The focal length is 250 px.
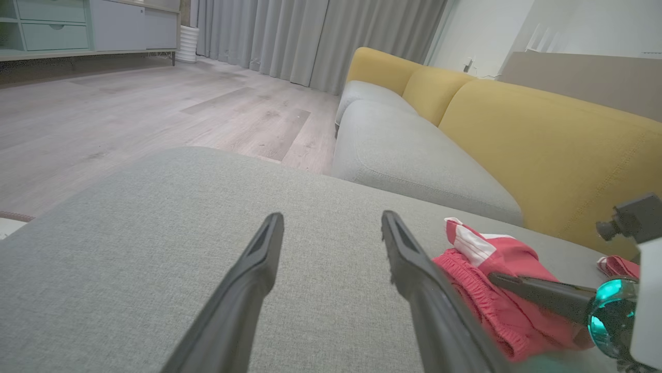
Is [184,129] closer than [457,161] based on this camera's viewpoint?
No

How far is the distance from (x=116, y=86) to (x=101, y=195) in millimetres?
1949

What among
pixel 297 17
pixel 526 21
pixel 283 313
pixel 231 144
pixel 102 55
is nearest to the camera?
pixel 283 313

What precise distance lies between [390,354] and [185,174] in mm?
358

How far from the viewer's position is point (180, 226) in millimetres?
281

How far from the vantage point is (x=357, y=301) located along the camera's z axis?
25.4cm

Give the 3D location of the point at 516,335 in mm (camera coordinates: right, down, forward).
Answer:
(170, 126, 222)

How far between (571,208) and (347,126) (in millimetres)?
854

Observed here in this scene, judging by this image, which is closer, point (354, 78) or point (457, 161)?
point (457, 161)

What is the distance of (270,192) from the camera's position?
15.03 inches

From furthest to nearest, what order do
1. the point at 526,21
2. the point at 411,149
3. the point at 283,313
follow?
the point at 526,21 → the point at 411,149 → the point at 283,313

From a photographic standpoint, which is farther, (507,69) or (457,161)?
(507,69)

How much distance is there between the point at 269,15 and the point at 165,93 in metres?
2.273

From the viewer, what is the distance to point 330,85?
12.077 ft

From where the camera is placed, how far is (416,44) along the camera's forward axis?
11.095 feet

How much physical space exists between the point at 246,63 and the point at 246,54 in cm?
11.6

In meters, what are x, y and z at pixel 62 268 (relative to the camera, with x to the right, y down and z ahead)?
(-0.239, 0.063, 0.212)

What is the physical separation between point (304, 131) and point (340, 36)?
2.270m

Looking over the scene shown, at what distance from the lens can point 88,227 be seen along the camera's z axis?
10.09 inches

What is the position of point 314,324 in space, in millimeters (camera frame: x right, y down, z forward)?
(-15, 113, 224)

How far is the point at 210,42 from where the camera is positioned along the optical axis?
347.8 cm

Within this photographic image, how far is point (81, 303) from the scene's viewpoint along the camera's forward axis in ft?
0.628

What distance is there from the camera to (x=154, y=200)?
31.1cm
